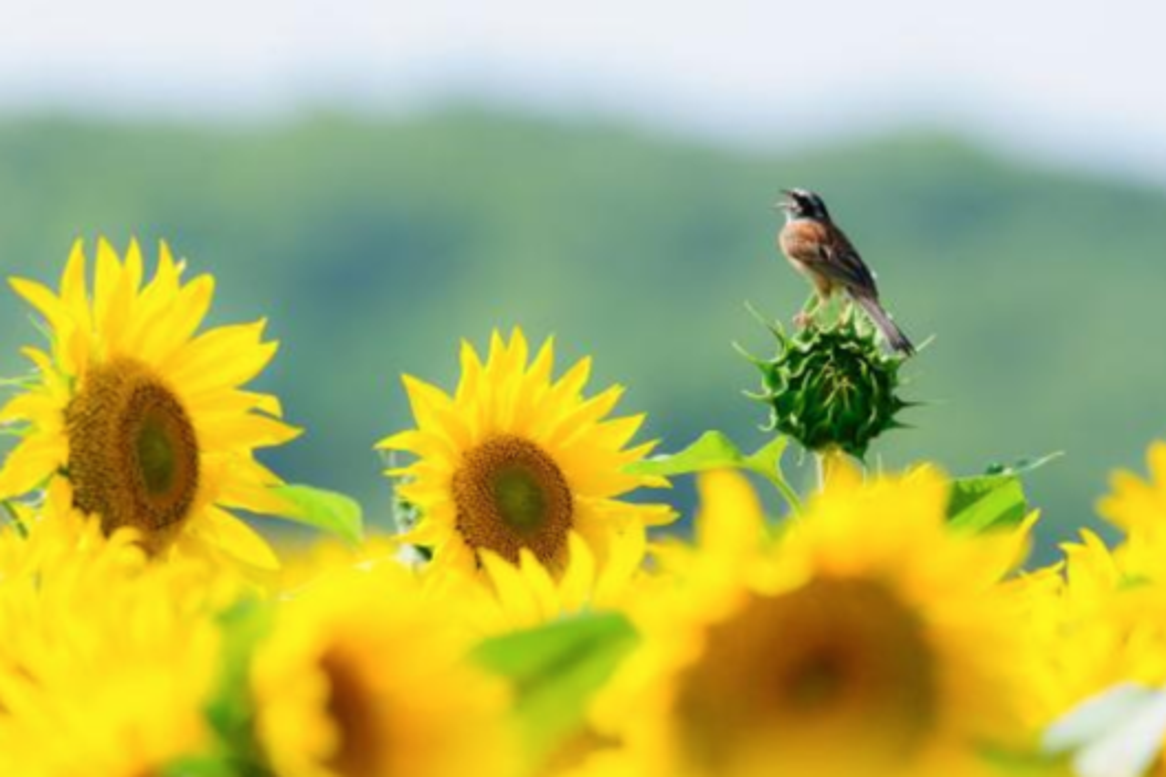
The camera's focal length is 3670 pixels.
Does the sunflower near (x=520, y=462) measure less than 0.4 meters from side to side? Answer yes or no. yes
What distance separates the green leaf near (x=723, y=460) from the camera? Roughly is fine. 2.6 meters
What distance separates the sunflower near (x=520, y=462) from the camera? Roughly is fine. 2.9 meters
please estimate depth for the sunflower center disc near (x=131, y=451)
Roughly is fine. 2.7 meters
